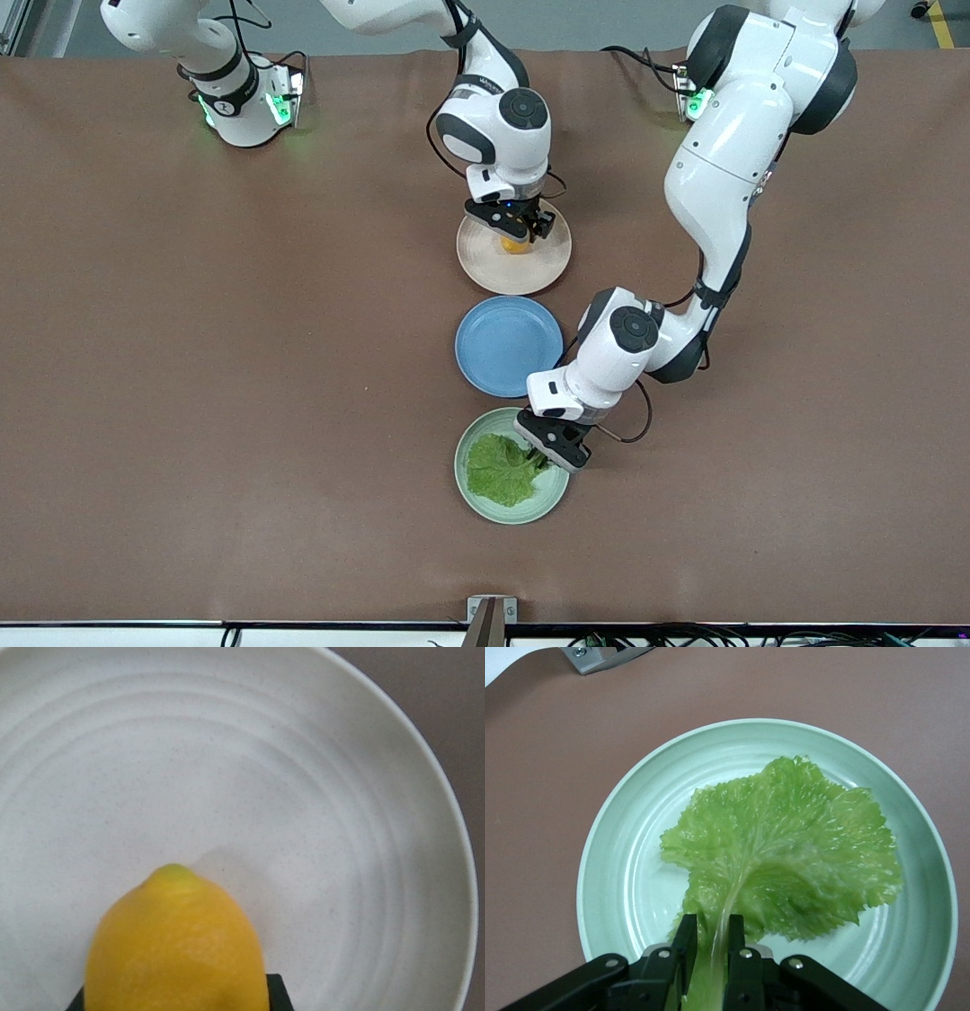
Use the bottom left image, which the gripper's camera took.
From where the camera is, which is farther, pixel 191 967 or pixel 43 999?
pixel 43 999

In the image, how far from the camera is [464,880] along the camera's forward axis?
144mm

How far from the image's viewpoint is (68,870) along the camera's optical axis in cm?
15.0

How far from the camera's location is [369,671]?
0.17 m

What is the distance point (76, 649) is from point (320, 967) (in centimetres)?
14.9

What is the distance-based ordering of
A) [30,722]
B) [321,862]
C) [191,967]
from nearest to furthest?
1. [191,967]
2. [30,722]
3. [321,862]

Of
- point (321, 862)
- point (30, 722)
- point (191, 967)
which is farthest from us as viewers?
point (321, 862)

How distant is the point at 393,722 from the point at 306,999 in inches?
4.38

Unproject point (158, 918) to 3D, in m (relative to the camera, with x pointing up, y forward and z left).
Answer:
(-0.027, 0.116, 0.025)

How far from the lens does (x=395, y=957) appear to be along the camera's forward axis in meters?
0.16

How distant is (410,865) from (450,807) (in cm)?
2.6

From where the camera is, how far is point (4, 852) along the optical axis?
0.15 meters

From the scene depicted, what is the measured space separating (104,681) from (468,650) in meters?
0.15

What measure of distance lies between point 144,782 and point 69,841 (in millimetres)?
38

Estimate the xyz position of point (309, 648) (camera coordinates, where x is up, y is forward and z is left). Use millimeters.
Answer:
(58, 133, -21)

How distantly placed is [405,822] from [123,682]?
11.5 cm

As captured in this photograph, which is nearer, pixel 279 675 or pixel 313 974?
pixel 279 675

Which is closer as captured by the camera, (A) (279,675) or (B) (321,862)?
(A) (279,675)

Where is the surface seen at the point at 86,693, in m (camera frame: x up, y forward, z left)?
(0.049, 0.140, 0.056)

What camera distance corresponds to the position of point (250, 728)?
6.02 inches

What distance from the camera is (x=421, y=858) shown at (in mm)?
150

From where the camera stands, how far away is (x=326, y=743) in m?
0.15

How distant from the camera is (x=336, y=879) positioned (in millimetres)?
163
